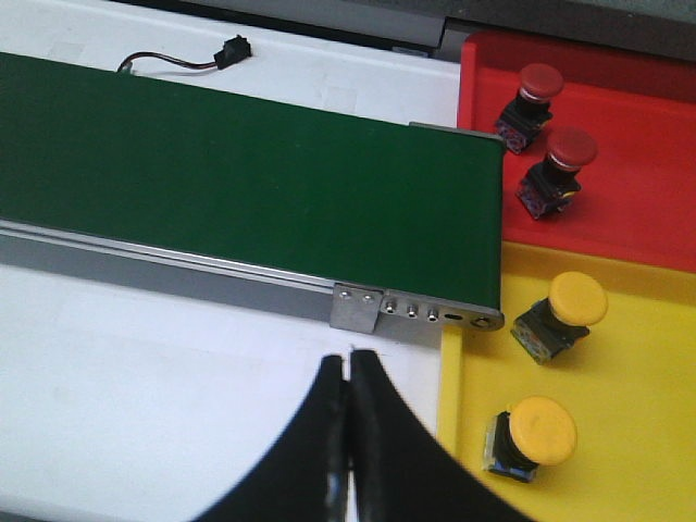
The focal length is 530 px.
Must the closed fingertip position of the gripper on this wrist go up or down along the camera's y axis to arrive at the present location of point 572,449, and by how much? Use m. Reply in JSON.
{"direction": "down", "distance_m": 0.080}

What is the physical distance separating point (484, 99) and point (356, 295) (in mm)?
298

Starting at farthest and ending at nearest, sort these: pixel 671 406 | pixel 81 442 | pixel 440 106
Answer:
pixel 440 106
pixel 671 406
pixel 81 442

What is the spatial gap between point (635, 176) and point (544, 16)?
17.2 centimetres

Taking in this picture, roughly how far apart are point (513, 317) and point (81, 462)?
324 millimetres

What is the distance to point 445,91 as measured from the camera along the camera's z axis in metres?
0.551

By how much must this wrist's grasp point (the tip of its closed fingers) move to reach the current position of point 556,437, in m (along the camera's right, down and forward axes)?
(0.115, 0.073, 0.184)

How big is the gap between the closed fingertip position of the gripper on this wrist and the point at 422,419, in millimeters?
284

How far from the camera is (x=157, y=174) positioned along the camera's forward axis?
38.6cm

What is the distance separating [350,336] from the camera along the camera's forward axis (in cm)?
40.9

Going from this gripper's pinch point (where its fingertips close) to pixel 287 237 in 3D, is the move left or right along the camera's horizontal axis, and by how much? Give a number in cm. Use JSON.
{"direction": "left", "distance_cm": 4.2}

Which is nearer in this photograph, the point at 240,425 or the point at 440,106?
the point at 240,425

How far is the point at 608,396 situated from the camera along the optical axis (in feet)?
1.294

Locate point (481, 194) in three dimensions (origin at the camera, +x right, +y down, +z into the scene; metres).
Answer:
(0.101, -0.040, 0.396)

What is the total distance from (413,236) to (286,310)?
0.117 metres

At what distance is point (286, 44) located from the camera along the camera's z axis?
57.2cm

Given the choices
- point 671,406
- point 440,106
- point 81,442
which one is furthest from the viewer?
point 440,106

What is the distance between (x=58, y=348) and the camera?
15.27 inches

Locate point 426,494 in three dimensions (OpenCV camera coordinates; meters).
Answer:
(0.010, 0.029, 0.065)

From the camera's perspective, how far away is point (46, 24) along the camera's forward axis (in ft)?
1.836

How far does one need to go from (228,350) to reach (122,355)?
75 millimetres

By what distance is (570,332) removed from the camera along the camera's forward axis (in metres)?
0.367

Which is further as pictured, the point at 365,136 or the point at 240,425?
the point at 365,136

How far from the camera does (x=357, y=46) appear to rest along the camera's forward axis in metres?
0.580

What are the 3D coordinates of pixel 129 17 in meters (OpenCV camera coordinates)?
(-0.228, -0.245, 0.575)

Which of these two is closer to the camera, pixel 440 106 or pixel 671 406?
pixel 671 406

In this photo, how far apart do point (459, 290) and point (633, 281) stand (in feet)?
0.560
